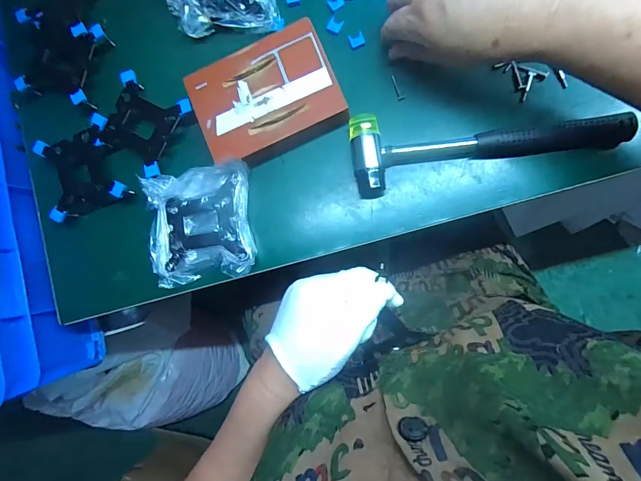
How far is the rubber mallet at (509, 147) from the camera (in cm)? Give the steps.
Endpoints: (348, 134), (636, 133)
True span ≈ 26.8 cm
Span in pixels = √((636 - 348)² + (134 - 133)²) = 288 px
Focal length ≈ 350 px
Distance = focal length × true span / span in pixels = 350 × 26.8 / 288 = 32.6 cm
